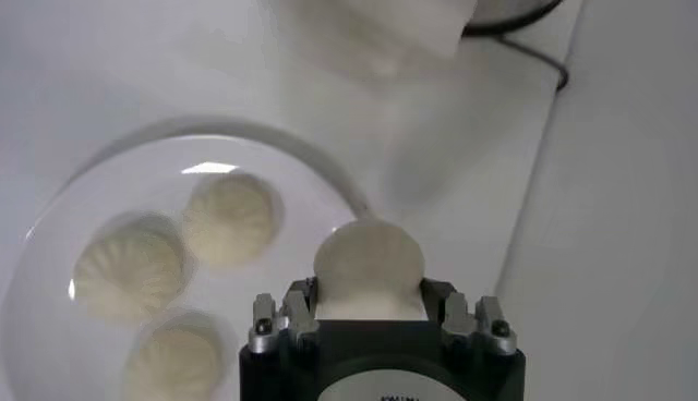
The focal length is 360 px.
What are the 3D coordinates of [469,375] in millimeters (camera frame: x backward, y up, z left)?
(-129, -61, -42)

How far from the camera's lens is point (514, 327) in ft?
1.414

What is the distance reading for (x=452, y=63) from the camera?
421mm

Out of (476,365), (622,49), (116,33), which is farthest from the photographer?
(622,49)

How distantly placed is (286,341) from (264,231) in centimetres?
21.8

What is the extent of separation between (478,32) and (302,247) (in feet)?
0.798

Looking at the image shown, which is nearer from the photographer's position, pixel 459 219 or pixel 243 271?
pixel 243 271

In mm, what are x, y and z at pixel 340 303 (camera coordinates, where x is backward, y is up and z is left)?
(-229, -63, 8)

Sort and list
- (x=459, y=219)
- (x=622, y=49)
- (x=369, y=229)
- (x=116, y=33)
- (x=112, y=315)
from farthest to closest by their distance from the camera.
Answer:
(x=622, y=49)
(x=459, y=219)
(x=116, y=33)
(x=112, y=315)
(x=369, y=229)

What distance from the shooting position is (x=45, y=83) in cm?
31.1

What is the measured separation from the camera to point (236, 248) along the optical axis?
345 mm

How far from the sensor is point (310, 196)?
358 millimetres

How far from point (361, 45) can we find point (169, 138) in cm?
21.9

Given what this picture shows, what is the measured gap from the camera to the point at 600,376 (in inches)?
18.24

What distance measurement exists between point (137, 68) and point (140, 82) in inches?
0.52

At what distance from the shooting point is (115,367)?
31.5cm

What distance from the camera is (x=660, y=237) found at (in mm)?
501

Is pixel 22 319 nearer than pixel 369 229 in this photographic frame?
No

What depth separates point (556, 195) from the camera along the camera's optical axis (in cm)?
45.5

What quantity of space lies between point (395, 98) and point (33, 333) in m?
0.396

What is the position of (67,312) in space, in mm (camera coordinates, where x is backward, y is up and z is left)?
(-304, -91, 243)

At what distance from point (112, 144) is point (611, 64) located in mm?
604

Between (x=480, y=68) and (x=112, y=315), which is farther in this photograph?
(x=480, y=68)
